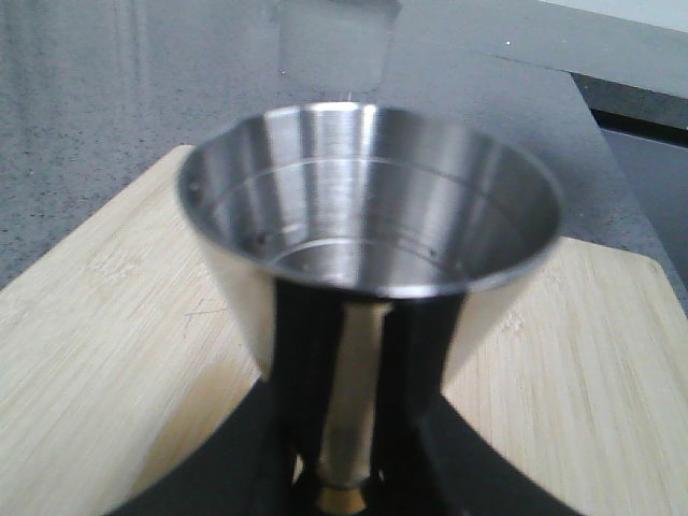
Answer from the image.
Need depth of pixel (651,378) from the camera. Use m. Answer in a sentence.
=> I'd say 0.211m.
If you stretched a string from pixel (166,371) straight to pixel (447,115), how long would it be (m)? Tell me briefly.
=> Looks like 0.370m.
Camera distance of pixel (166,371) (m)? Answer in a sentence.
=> I'd say 0.175m.
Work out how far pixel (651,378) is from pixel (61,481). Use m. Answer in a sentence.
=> I'd say 0.208m.
